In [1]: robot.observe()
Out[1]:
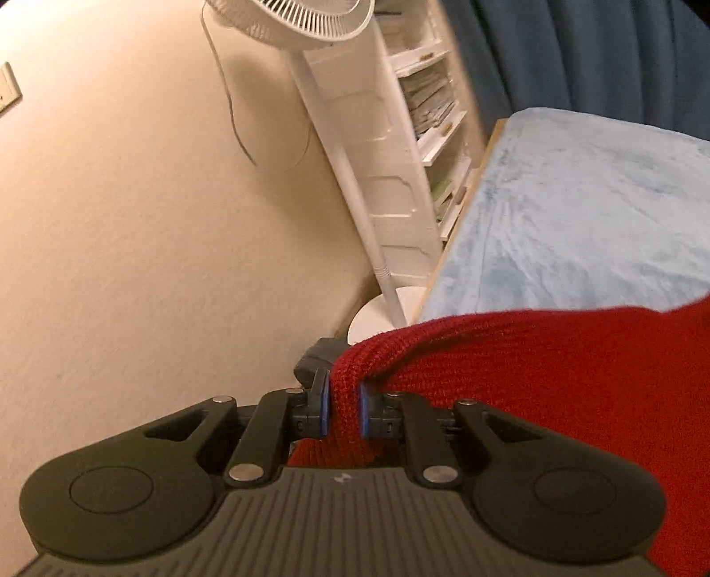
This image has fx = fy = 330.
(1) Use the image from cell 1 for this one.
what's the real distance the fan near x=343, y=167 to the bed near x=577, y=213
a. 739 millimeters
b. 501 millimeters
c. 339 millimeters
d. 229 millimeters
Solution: b.
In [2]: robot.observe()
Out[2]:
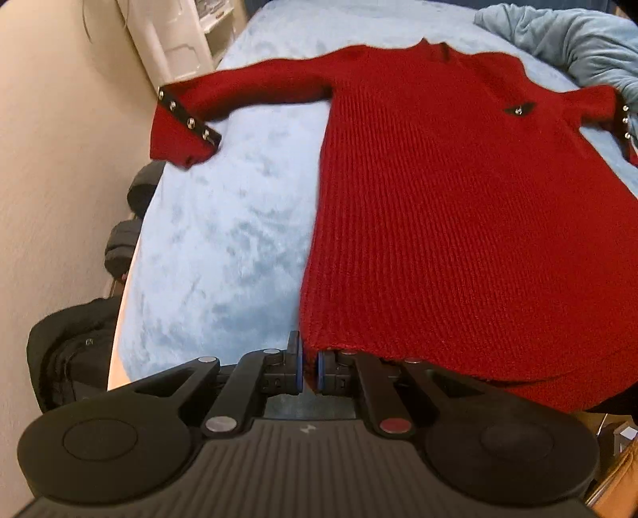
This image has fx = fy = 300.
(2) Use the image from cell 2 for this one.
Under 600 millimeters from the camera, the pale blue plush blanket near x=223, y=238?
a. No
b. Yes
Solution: b.
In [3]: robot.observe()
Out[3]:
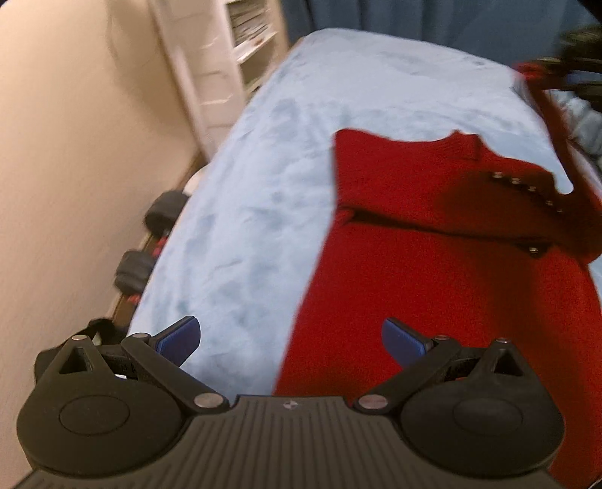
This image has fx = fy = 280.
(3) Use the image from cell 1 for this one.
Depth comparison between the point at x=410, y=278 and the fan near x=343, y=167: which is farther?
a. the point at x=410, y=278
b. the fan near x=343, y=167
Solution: a.
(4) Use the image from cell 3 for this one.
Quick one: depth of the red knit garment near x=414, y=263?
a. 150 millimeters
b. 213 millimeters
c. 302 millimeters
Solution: c.
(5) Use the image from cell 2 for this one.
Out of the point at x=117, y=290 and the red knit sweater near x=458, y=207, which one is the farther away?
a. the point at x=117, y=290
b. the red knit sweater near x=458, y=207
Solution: a.
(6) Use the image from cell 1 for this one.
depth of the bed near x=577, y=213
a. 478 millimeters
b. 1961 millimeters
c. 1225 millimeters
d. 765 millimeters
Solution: a.
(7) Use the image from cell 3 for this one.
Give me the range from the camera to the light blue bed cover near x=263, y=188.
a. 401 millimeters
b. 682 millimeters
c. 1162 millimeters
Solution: a.
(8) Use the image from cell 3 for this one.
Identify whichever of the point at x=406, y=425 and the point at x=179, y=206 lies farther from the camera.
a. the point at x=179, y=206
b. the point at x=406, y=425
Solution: a.
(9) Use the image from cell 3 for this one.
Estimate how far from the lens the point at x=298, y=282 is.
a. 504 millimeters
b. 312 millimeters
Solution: b.
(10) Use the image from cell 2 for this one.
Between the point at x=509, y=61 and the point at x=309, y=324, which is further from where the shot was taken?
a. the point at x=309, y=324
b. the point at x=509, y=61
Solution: b.
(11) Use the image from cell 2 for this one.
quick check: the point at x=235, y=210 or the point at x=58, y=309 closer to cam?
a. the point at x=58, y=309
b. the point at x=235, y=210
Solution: b.
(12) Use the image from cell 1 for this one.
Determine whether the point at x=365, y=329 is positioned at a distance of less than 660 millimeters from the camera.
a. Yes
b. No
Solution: b.
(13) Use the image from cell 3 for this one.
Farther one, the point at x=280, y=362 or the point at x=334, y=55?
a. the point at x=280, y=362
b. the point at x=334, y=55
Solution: b.
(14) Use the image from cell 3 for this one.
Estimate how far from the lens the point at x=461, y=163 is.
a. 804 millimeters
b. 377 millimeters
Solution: b.
